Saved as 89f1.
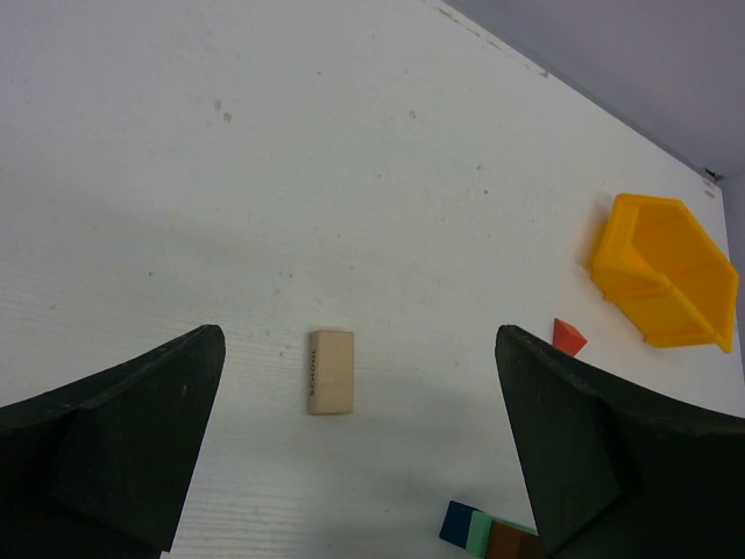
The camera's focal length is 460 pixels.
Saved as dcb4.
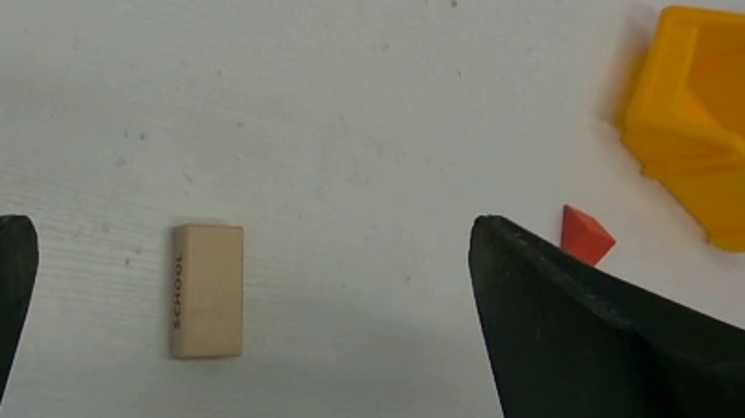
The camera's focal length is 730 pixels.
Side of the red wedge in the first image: right.
